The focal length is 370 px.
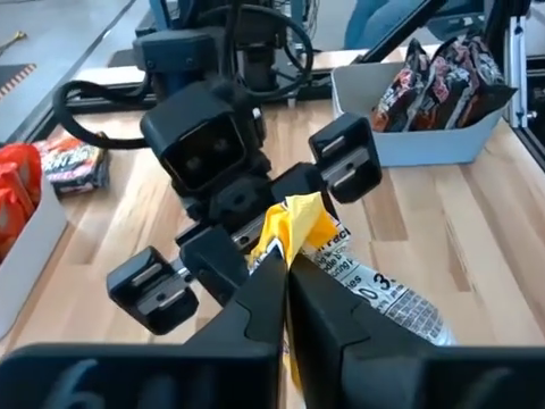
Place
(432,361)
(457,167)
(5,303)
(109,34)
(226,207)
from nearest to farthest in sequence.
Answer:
1. (432,361)
2. (226,207)
3. (5,303)
4. (457,167)
5. (109,34)

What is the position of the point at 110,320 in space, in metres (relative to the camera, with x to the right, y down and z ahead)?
(-0.163, 0.117, 0.360)

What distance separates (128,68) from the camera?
2.463 feet

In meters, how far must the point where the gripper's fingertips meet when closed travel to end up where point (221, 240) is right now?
0.095

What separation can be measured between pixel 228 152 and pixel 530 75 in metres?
0.597

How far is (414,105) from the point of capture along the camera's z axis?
1.491 feet

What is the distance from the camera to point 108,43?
128.43 inches

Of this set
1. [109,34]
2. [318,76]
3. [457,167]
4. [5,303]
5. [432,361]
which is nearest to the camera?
[432,361]

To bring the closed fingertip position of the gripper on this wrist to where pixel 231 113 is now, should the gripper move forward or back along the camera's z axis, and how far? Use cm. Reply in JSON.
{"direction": "forward", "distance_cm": 8.7}

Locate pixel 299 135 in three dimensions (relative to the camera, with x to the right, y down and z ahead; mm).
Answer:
(40, -104, 563)

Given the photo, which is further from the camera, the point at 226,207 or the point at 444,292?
the point at 444,292

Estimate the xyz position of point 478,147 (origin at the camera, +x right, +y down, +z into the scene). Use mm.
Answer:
(257, -72, 470)

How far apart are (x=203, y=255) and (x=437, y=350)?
0.168 meters

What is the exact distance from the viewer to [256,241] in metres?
0.227

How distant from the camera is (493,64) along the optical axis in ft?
1.437

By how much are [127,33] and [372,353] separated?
3.972m

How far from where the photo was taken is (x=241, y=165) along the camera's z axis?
0.737ft

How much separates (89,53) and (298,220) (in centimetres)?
369.5

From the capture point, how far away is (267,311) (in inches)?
2.72

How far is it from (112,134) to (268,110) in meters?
0.264

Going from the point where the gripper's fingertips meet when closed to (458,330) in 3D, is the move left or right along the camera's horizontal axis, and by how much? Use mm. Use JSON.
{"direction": "right", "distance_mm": 160}

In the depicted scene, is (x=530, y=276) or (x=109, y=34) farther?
(x=109, y=34)

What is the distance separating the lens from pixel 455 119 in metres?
0.444

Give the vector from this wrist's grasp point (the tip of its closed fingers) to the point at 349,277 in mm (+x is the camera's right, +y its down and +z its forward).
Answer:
(19, 3, 7)

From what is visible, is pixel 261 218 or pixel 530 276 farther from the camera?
pixel 530 276

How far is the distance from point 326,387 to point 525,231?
426mm

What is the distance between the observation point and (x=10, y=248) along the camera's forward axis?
359 mm
